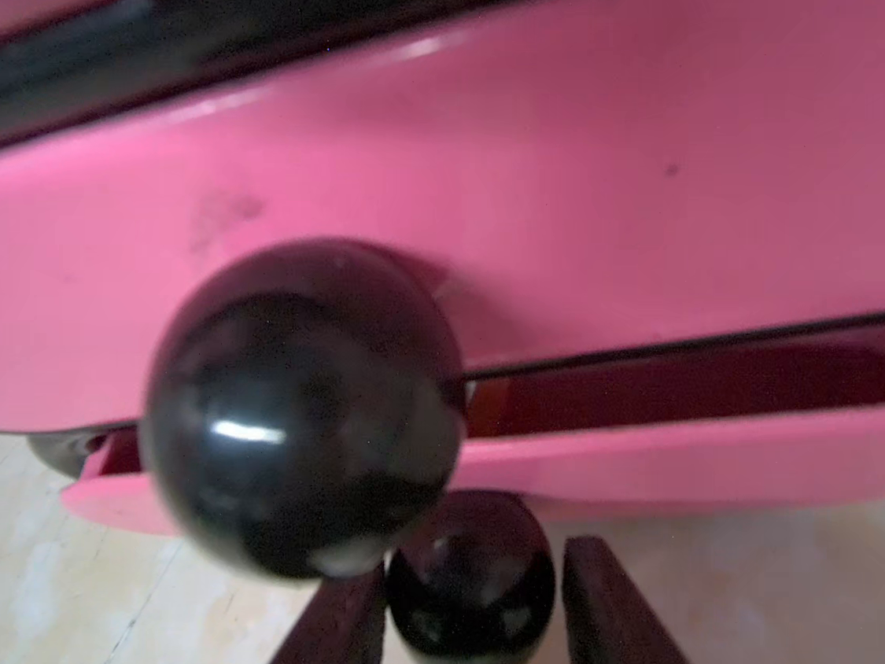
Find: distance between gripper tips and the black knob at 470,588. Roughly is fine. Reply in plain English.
Looks like 1 cm.
